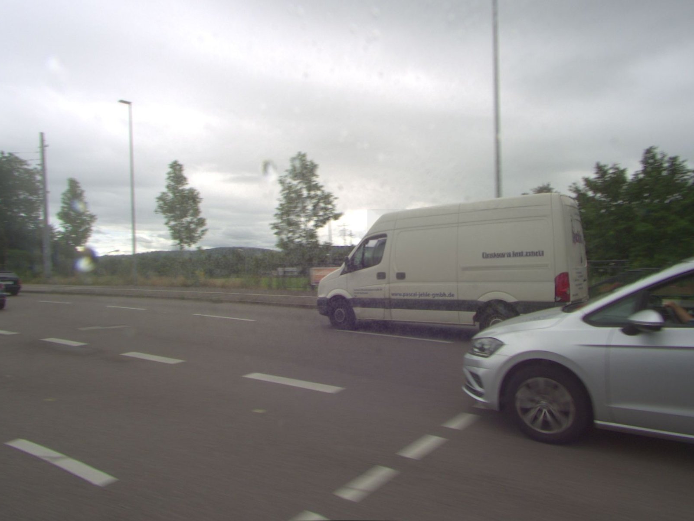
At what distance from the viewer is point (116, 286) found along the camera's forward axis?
90.1ft

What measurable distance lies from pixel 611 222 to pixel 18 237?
2175 inches

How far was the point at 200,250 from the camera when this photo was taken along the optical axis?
96.4 ft

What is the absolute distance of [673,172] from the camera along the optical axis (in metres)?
34.7

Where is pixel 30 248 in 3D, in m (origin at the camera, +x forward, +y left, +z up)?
(43.78, 32.73, 1.24)

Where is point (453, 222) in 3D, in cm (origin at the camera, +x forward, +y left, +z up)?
(827, -205, 71)

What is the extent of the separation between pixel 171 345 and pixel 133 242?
24.3 meters

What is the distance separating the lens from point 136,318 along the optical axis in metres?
12.5

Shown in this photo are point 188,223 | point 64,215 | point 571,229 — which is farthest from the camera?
point 64,215

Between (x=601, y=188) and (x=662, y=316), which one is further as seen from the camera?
(x=601, y=188)

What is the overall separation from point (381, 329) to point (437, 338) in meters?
1.55

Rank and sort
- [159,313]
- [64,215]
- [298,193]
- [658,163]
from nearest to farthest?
[159,313] → [298,193] → [64,215] → [658,163]

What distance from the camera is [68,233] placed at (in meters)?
34.2

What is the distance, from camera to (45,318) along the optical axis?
1244cm

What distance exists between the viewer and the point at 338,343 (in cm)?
814

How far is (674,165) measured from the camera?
3489 centimetres

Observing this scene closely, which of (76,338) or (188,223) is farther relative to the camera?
(188,223)

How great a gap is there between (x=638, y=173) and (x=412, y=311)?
126 feet

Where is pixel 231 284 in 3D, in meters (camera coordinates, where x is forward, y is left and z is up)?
(24.15, 6.59, -1.31)

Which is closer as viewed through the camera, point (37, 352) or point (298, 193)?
point (37, 352)

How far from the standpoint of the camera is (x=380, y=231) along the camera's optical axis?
9284 mm

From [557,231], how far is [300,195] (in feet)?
51.2

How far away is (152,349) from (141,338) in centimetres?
143
